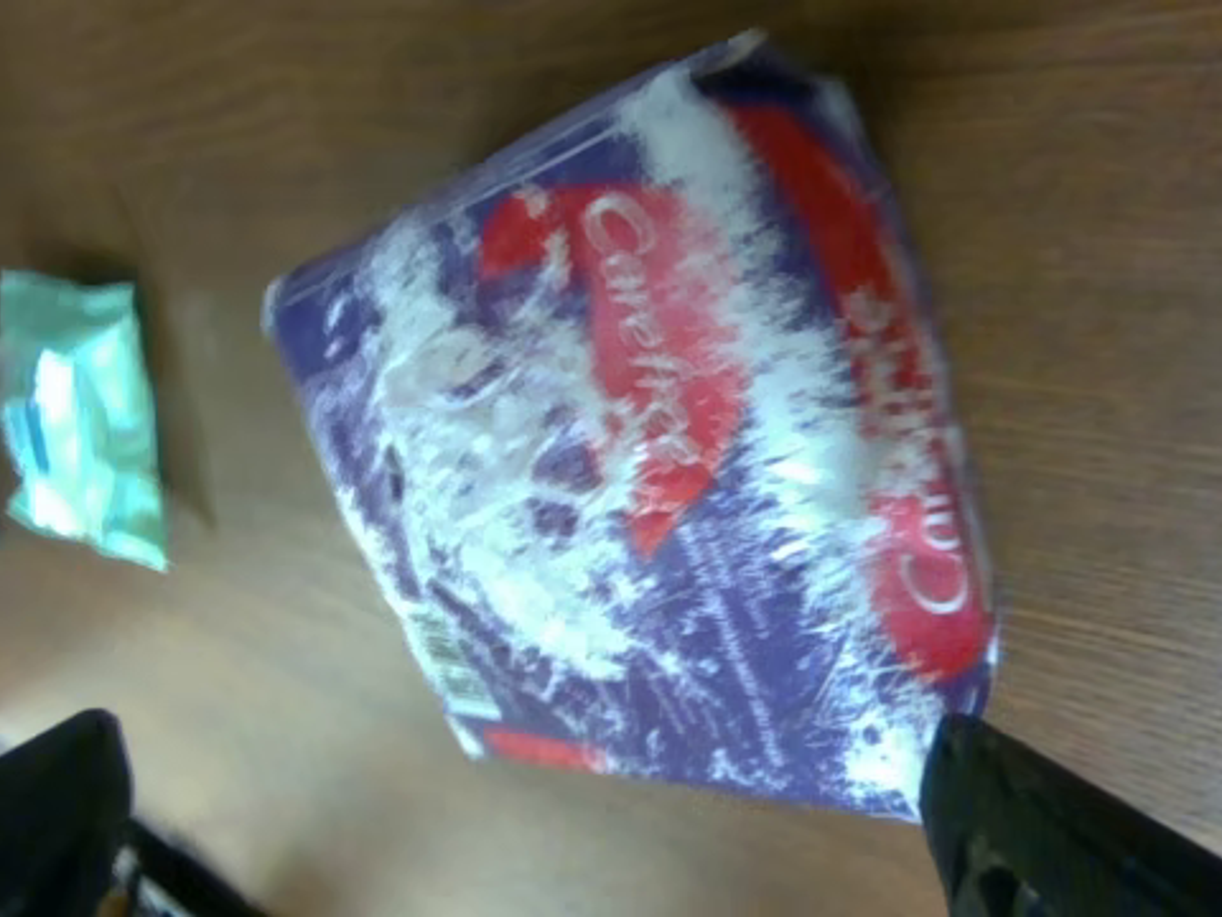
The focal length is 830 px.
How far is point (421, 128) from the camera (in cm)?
20.7
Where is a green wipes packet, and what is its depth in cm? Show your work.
Location: (57, 373)
Endpoints: (40, 276), (84, 540)
Span in the image = √((84 - 40)² + (540 - 276)²) = 268 px
True span ≈ 11.0 cm
Depth = focal length × true span / span in the image = 830 × 11.0 / 268 = 34.1 cm
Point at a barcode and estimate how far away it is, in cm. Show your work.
Location: (431, 635)
Endpoints: (416, 613), (477, 716)
Span in the image = √((477 - 416)² + (716 - 613)²) = 120 px
True span ≈ 2.8 cm
Depth = focal length × true span / span in the image = 830 × 2.8 / 120 = 19.4 cm
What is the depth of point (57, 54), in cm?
29.6
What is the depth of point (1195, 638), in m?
0.146
